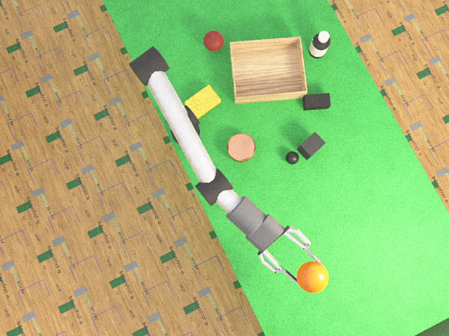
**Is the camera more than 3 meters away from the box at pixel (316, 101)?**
Nope.

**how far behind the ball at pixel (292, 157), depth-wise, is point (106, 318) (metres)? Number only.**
0.59

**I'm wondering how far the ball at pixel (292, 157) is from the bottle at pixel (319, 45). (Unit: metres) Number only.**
0.35

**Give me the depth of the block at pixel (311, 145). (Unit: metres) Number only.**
1.38

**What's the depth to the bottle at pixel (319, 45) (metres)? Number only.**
1.41

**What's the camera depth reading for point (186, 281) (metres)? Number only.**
2.01

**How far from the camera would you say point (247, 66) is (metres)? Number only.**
1.48

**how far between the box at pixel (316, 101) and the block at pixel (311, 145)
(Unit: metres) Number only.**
0.15

